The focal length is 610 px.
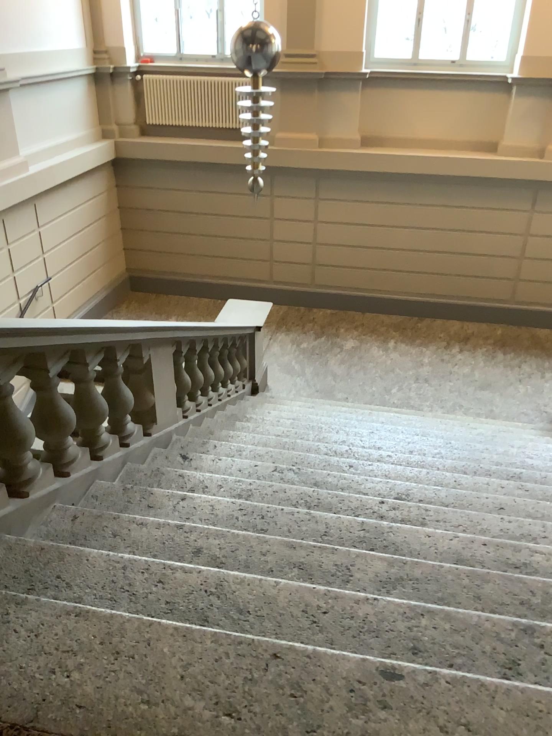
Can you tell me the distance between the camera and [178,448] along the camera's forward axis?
3666 mm

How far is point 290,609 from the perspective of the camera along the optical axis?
190 centimetres

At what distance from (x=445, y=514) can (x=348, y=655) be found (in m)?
1.51

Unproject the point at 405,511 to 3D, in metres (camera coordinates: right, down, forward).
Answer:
(0.63, 0.74, 2.96)

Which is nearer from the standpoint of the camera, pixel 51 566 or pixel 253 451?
pixel 51 566

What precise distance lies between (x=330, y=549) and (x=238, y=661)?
89cm

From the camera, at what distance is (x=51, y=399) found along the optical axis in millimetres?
2430

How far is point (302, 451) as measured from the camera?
156 inches

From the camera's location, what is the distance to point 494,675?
162cm

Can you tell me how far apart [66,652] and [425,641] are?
3.26ft

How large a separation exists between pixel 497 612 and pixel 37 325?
6.02 ft

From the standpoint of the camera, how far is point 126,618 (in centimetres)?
168

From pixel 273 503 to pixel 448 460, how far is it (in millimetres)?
1607

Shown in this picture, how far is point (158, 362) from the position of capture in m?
3.60

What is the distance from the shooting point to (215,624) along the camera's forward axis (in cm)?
178

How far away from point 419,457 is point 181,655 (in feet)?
9.04

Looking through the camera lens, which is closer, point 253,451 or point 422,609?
point 422,609

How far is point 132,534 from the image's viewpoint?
2.33 metres

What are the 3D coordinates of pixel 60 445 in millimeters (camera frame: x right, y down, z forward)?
(-891, 356, 2535)

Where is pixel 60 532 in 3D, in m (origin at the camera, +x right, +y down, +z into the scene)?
(-0.80, 0.64, 2.29)
